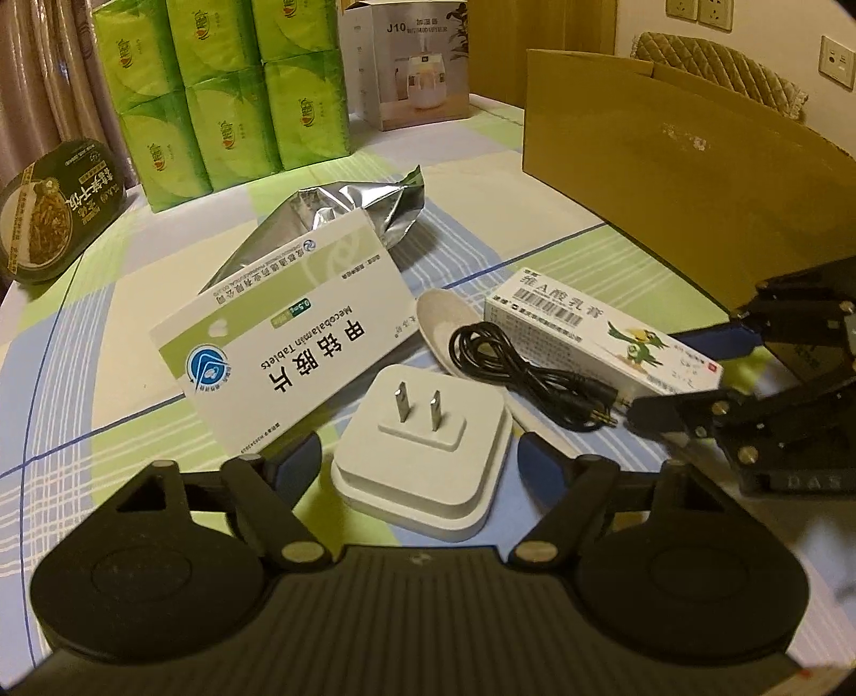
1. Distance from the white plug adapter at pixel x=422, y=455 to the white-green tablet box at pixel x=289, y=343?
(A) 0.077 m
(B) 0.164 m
A
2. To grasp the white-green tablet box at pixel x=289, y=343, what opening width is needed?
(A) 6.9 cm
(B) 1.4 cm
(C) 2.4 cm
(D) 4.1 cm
A
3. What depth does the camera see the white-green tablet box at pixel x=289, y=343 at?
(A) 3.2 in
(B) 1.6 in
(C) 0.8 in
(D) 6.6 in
D
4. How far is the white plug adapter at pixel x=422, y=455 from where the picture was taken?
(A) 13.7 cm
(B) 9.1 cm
A
